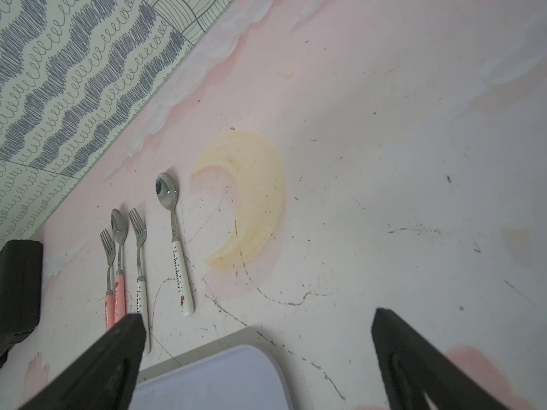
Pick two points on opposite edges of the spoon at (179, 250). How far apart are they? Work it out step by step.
True size ~ 17.4 cm
Edge pixels: (163, 172), (192, 313)
Size in pixels = sqrt((192 - 163)**2 + (313 - 172)**2) = 144 px
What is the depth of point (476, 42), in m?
0.185
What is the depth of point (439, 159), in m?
0.179
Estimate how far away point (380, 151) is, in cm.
20.4
